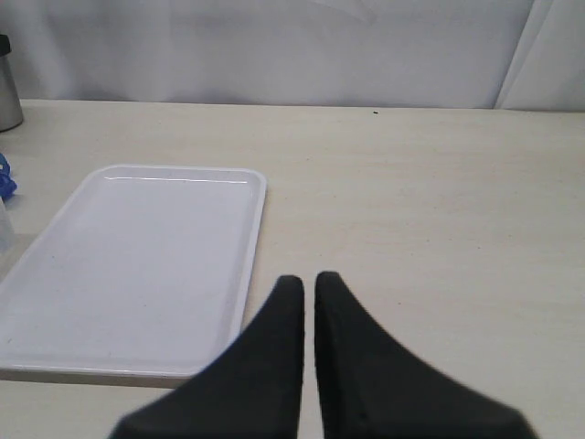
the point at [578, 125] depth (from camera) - 623 mm
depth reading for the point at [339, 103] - 678 mm
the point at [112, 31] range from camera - 639 mm
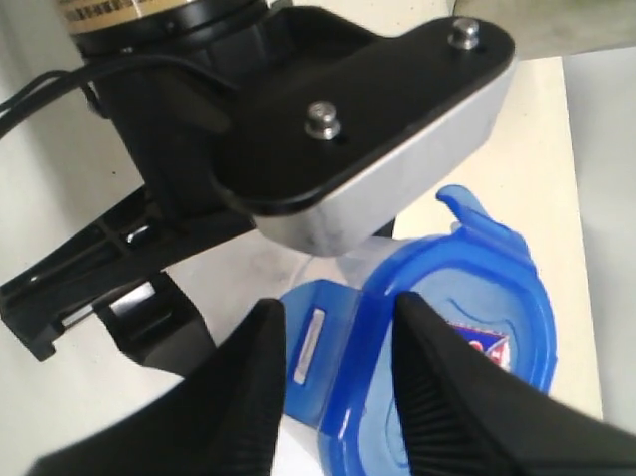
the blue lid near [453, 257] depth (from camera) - 124 mm
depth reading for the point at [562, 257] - 438 mm
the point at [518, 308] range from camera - 147 mm
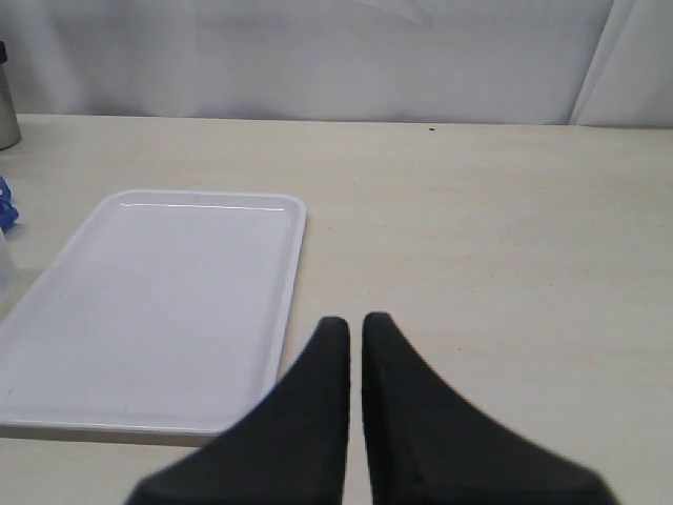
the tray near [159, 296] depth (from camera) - 389 mm
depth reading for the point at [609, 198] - 515 mm
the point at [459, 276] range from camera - 410 mm
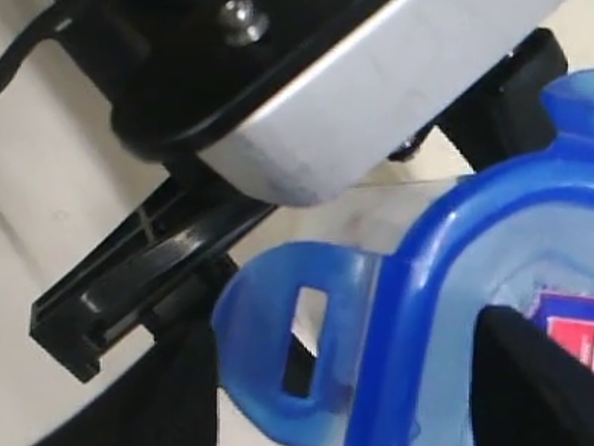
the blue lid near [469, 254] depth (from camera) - 125 mm
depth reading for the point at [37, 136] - 279 mm
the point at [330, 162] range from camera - 108 mm
